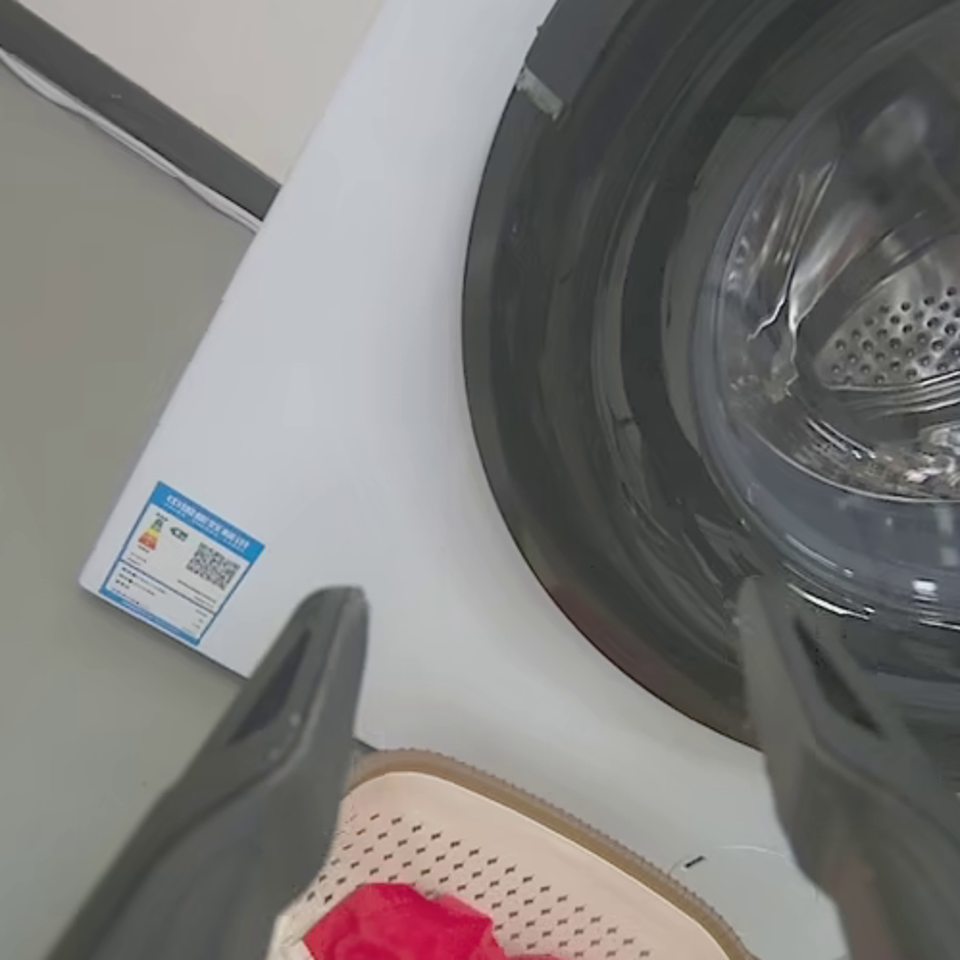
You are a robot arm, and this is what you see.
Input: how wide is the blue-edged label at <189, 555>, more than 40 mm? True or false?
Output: True
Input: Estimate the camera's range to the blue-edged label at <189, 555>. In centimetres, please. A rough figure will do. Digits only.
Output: 52
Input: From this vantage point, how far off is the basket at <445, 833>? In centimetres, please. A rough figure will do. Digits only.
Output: 53
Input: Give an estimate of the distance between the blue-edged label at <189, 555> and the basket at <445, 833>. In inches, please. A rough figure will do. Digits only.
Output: 8
